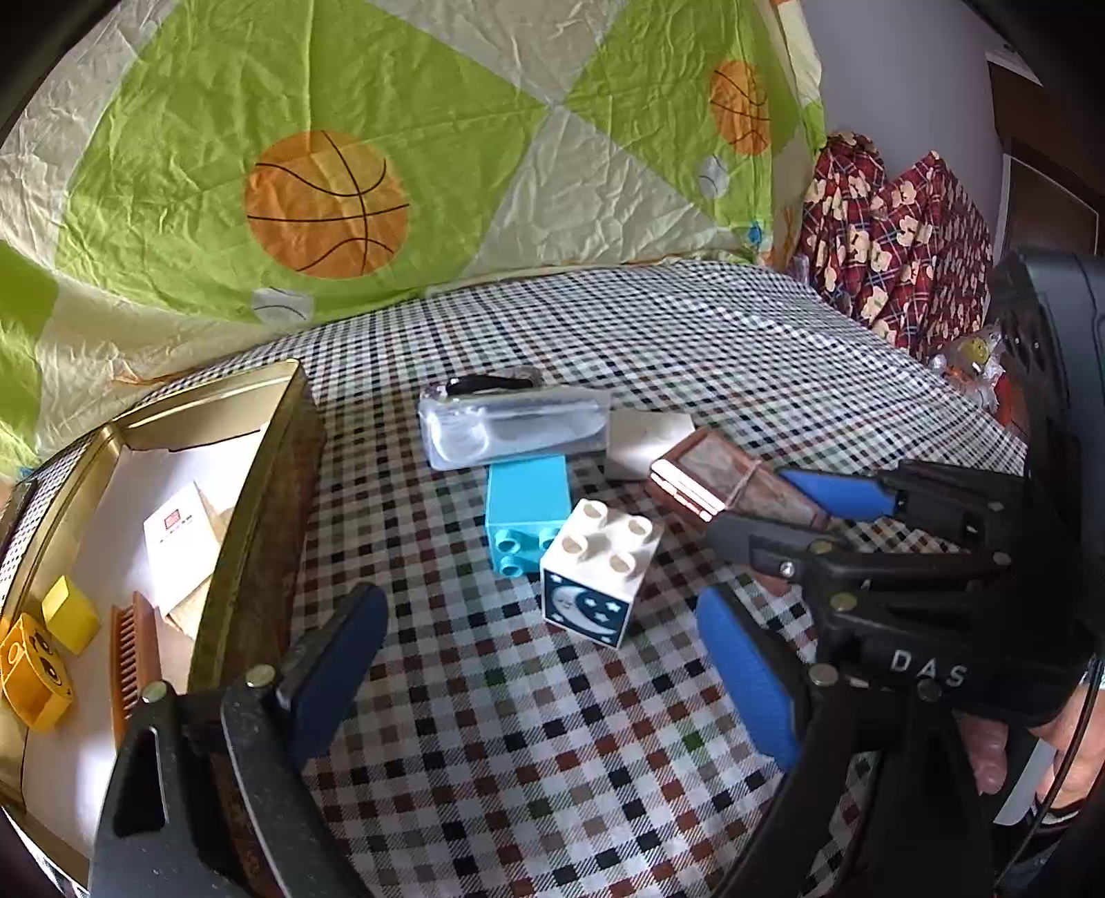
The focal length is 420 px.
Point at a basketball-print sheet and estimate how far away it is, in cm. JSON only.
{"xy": [332, 208], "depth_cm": 29.3}
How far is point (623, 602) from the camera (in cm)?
11.8
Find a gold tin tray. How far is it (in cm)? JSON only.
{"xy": [270, 456], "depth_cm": 15.7}
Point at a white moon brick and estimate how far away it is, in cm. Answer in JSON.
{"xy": [598, 574], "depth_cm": 12.2}
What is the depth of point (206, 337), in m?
0.32
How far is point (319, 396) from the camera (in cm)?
27.9
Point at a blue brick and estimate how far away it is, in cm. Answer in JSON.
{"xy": [525, 508], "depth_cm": 15.3}
